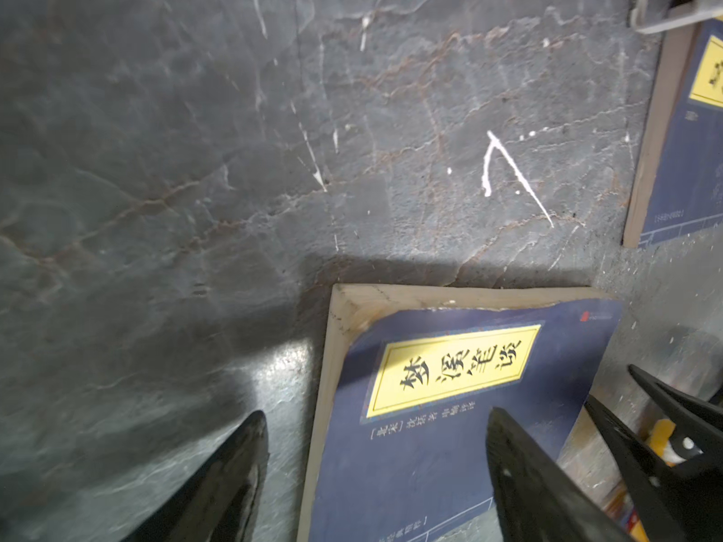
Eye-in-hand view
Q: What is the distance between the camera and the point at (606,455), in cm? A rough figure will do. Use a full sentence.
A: The camera sees the point at (606,455) at a depth of 28 cm.
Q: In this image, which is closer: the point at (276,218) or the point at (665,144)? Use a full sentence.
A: Checking the point at (276,218) against the point at (665,144), the one with less depth is the point at (276,218).
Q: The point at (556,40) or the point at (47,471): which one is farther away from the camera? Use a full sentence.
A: Of the point at (556,40) and the point at (47,471), the more distant from the viewpoint is the point at (556,40).
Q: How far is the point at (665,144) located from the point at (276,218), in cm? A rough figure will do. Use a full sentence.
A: From the point at (665,144) to the point at (276,218) it is 23 cm.
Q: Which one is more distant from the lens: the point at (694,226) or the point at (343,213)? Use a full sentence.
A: Between the point at (694,226) and the point at (343,213), the object deeper in the scene is the point at (694,226).
